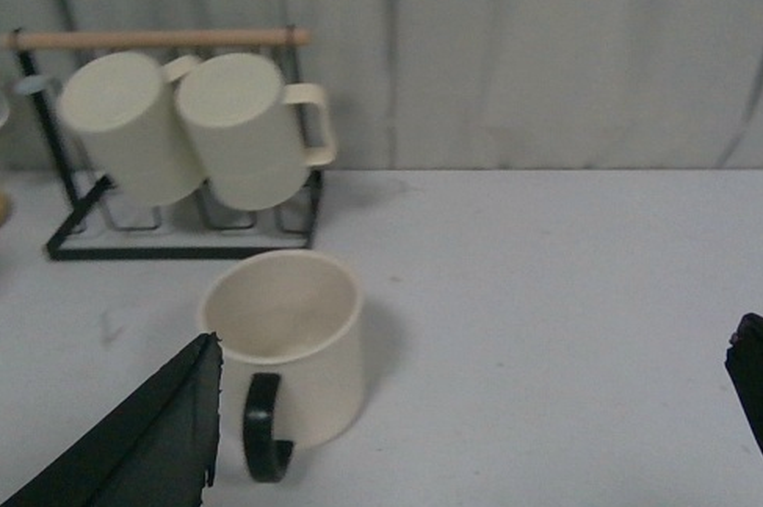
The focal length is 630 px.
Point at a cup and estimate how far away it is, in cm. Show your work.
Pixel: (282, 310)
Opposite edges: (265, 254), (317, 443)
Apparent size = √((317 − 265)² + (443 − 254)²) = 196 px
Real size ≈ 12.0 cm
Depth = focal length × real size / apparent size = 630 × 12.0 / 196 = 38.6 cm
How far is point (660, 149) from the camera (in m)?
0.636
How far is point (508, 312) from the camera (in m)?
0.481
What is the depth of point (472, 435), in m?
0.386
